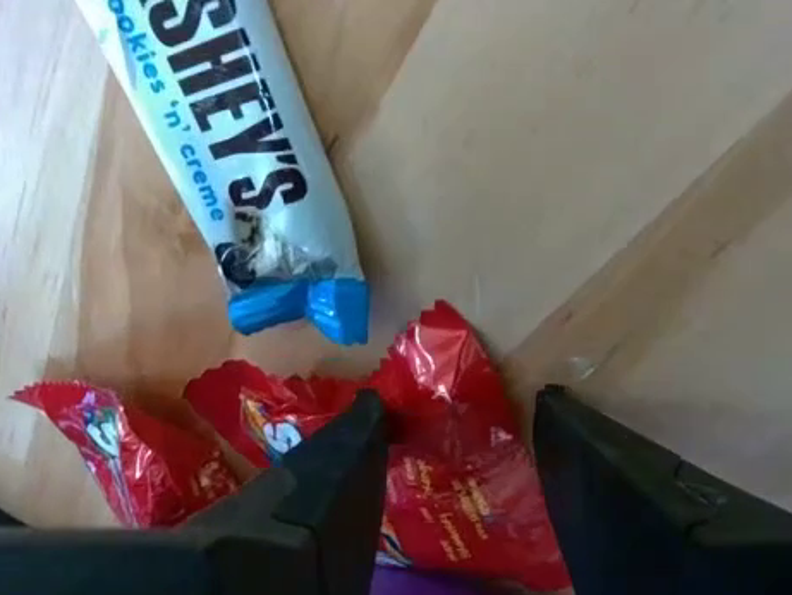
For the tool tip to get to the red candy packet at column 160, row 472, move it 7 centimetres to the left, 3 centimetres down and 2 centimetres forward.
